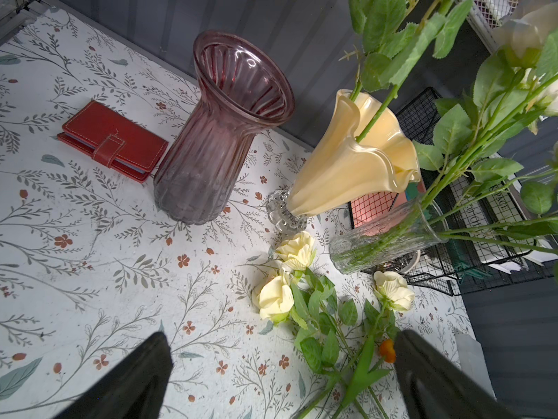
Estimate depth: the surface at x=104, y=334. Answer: 246 mm
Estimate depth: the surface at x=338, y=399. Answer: 358 mm
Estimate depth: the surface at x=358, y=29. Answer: 231 mm
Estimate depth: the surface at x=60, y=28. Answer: 359 mm
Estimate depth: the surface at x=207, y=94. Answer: 188 mm
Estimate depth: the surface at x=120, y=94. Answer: 368 mm
